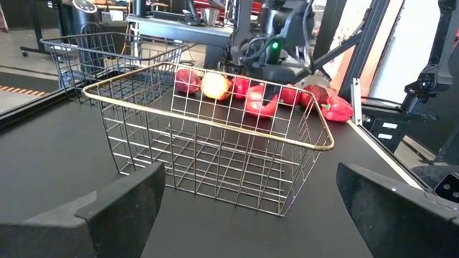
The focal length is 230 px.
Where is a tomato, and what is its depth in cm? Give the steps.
Location: (259, 110)
Opposite edges: (247, 98), (277, 104)
Size in the image = √((277 − 247)² + (104 − 98)²) = 31 px
True size ≈ 7.7 cm
Depth = focal length × true size ÷ size in the image = 230 × 7.7 ÷ 31 = 57.1 cm
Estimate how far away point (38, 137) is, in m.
0.382
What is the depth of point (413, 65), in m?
2.409
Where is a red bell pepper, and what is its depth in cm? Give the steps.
Location: (337, 110)
Opposite edges: (337, 96), (337, 121)
Size in the image = 121 − 96 = 25 px
True size ≈ 7.4 cm
Depth = focal length × true size ÷ size in the image = 230 × 7.4 ÷ 25 = 68.1 cm
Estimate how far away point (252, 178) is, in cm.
36.8
